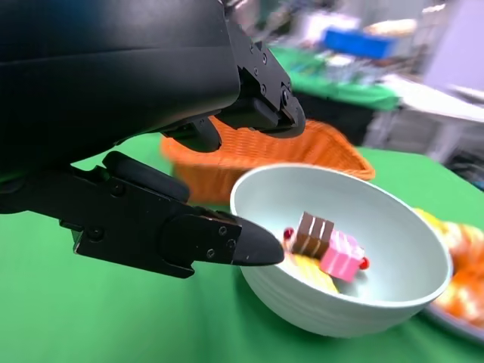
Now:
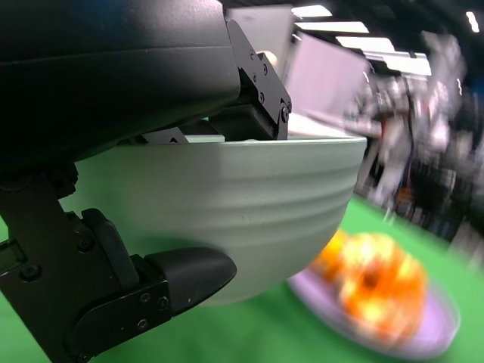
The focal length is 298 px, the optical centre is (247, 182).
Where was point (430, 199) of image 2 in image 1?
out of view
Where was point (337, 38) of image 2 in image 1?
out of view
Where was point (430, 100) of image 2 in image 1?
out of view
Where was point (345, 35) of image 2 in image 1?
out of view
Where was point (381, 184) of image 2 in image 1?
out of view
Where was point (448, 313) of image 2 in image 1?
out of view
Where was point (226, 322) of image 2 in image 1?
hidden
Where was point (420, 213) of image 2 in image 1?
out of view
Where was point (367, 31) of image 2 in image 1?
out of view
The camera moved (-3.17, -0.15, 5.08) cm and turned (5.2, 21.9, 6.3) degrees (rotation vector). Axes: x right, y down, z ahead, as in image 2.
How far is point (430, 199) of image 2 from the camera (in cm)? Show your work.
Match in image 1: out of view, so can't triangulate
Estimated depth ≈ 240.4 cm
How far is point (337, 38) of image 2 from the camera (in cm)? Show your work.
Match in image 1: out of view, so can't triangulate
Estimated depth ≈ 455.8 cm
